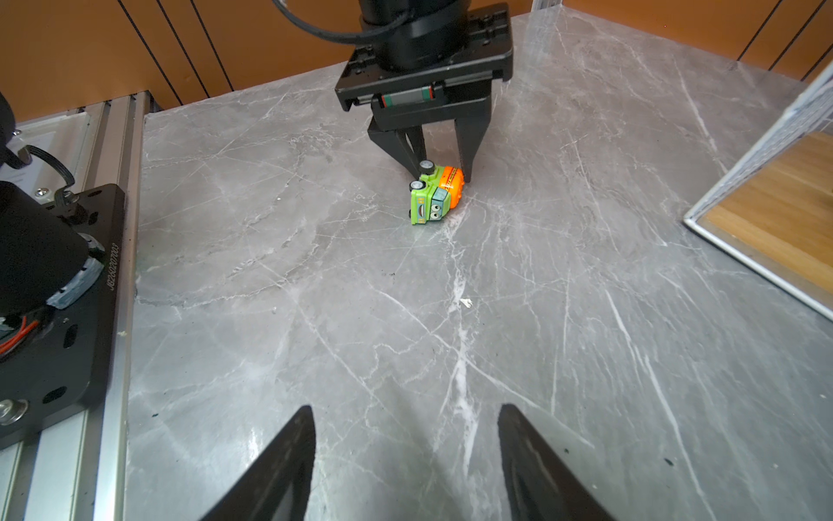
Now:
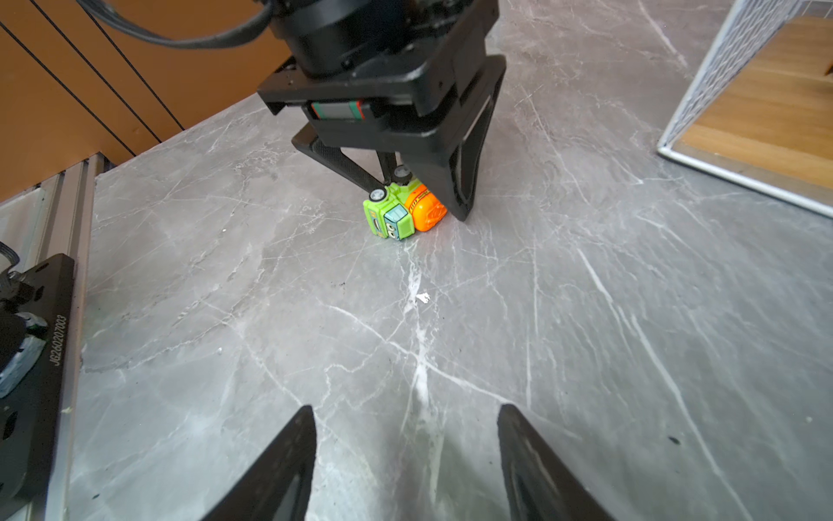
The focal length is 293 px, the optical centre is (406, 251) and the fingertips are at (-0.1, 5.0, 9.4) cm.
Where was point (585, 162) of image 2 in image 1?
[619, 215]
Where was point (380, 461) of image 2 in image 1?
[421, 433]
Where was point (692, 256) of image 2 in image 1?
[700, 318]
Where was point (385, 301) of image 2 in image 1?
[431, 298]
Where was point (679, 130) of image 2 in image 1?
[704, 207]
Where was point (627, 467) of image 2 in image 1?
[629, 476]
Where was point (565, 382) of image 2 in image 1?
[584, 398]
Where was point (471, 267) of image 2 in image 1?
[511, 285]
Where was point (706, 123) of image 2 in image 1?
[727, 206]
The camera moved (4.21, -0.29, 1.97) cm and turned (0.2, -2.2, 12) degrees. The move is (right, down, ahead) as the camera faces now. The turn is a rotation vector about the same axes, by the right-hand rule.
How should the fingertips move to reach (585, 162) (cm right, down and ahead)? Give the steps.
Match in image 1: (619, 215)
Lens distortion: small
Corrected for the turn = (619, 215) rotated by (-0.2, 2.2, -12) degrees = (624, 169)
Shift in x = 624 - 585 = 39 px
Pixels from centre = 624 - 406 = 218 px
Depth = (focal length · move right - pixels from centre · move ahead) / shift = (293 · 4.21 - 218 · 1.97) / 39 = (1233.53 - 429.46) / 39 = 804.07 / 39 = 20.6 cm
Right of the camera ≈ 12.7 cm
Down from the camera ≈ -5.8 cm
From the fingertips = (right, down, depth) - fingertips = (12.7, -5.8, 20.6) - (-0.1, 5.0, 9.4) = (12.8, -10.8, 11.2) cm
Between the fingers? no
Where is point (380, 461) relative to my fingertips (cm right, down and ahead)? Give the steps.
Match in image 1: (421, 433)
Lens distortion: small
Corrected for the turn = (421, 433) rotated by (-0.2, 2.2, -12) degrees = (470, 427)
Shift in x = 470 - 380 = 90 px
Pixels from centre = 470 - 406 = 64 px
Depth = (focal length · move right - pixels from centre · move ahead) / shift = (293 · 4.21 - 64 · 1.97) / 90 = (1233.53 - 126.08) / 90 = 1107.45 / 90 = 12.3 cm
Right of the camera ≈ -1.1 cm
Down from the camera ≈ 8.3 cm
From the fingertips = (right, down, depth) - fingertips = (-1.1, 8.3, 12.3) - (-0.1, 5.0, 9.4) = (-1.0, 3.3, 2.9) cm
Between the fingers? no
